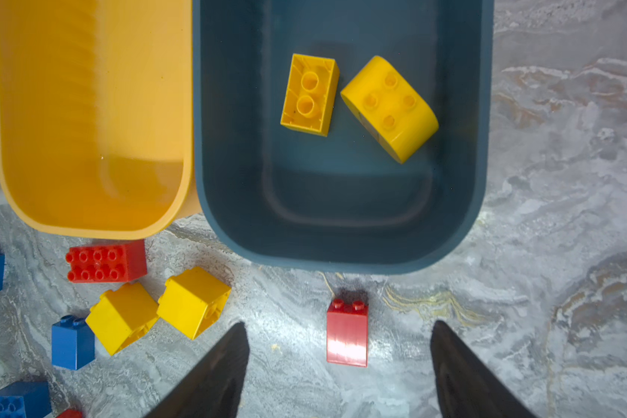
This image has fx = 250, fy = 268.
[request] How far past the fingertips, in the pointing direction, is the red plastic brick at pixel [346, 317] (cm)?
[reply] 7.0 centimeters
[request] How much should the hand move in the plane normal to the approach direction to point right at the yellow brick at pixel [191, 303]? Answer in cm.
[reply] 11.3 centimeters to the left and 7.6 centimeters down
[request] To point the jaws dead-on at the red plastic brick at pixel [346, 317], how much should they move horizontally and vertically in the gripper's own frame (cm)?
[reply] 0.9 centimeters to the right and 7.9 centimeters down
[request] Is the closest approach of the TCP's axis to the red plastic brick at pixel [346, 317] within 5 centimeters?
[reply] nope
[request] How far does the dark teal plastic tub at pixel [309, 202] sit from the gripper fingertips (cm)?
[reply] 12.1 centimeters
